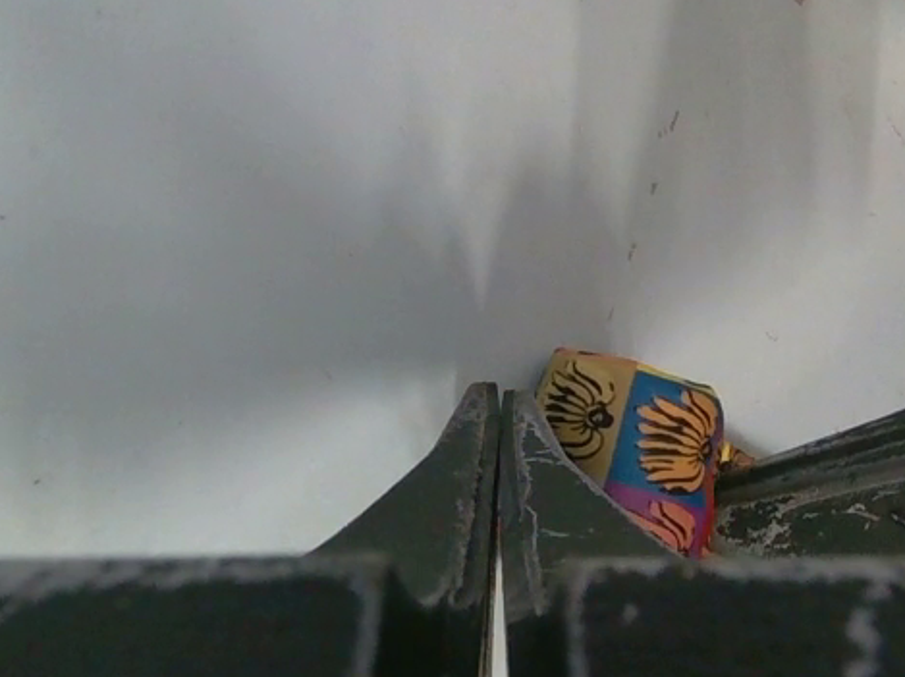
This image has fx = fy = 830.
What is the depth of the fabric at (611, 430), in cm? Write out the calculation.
Physical span ≈ 3.5 cm
Edges: (537, 395), (715, 480)
Span in the image = √((715 - 537)² + (480 - 395)²) = 197 px
Depth = focal length × physical span / span in the image = 830 × 3.5 / 197 = 14.7 cm
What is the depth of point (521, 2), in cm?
16.1
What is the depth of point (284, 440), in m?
0.14
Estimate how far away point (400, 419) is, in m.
0.15
